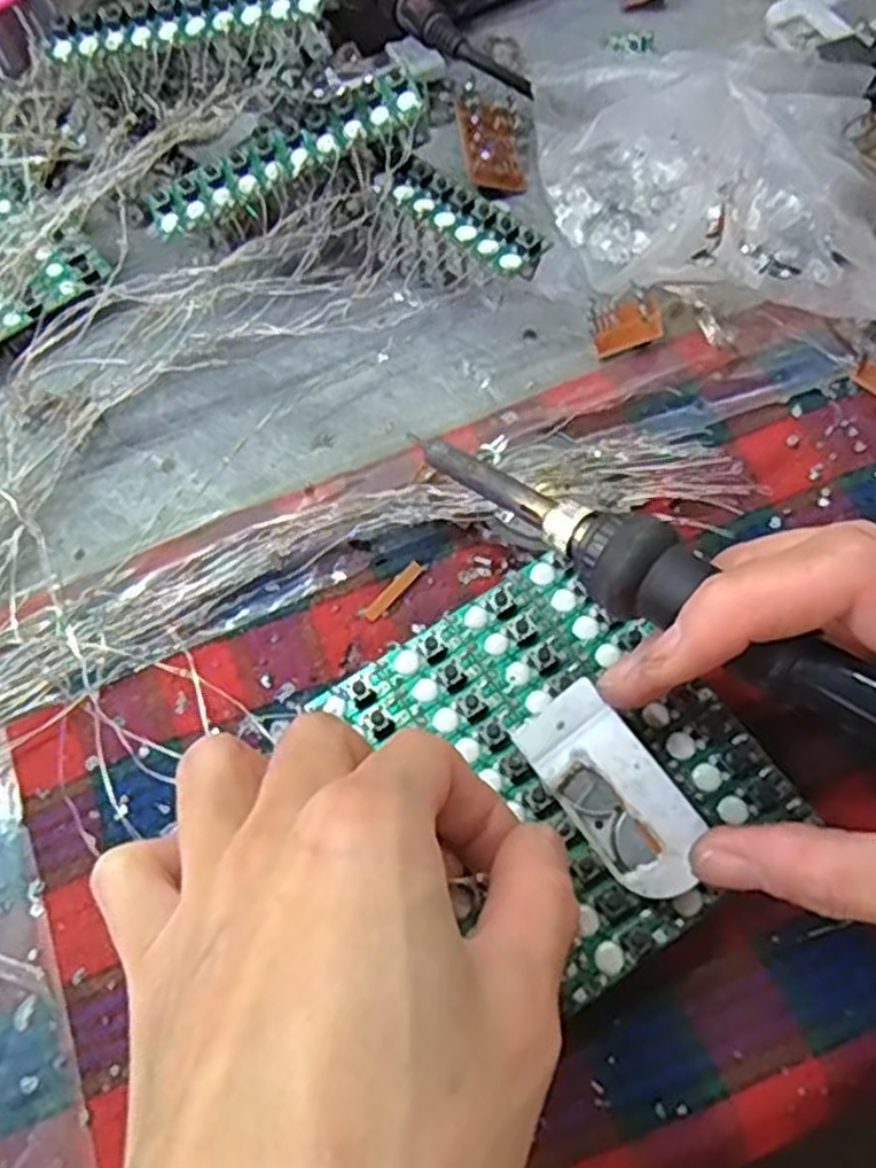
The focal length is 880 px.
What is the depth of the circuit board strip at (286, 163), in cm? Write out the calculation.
Endpoints: (148, 217), (418, 89)
Actual size ~ 9.5 cm
Apparent size = sqrt((418 - 148)**2 + (217 - 89)**2) = 299 px
Depth = focal length * actual size / apparent size = 880 * 9.5 / 299 = 28.0 cm
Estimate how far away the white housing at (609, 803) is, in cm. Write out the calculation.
Endpoints: (547, 705), (690, 889)
Actual size ~ 5.4 cm
Apparent size = sqrt((690 - 547)**2 + (889 - 705)**2) = 233 px
Depth = focal length * actual size / apparent size = 880 * 5.4 / 233 = 20.4 cm
